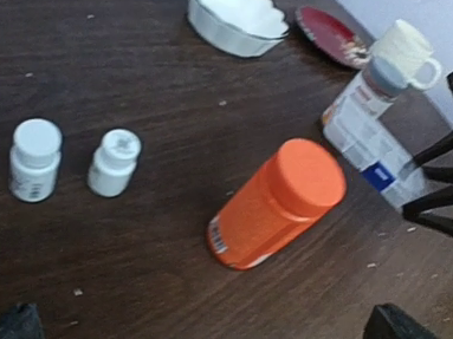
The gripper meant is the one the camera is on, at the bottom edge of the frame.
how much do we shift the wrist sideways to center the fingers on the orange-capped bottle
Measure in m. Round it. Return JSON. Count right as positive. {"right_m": 0.06}
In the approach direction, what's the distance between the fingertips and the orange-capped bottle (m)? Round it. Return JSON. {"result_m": 0.14}
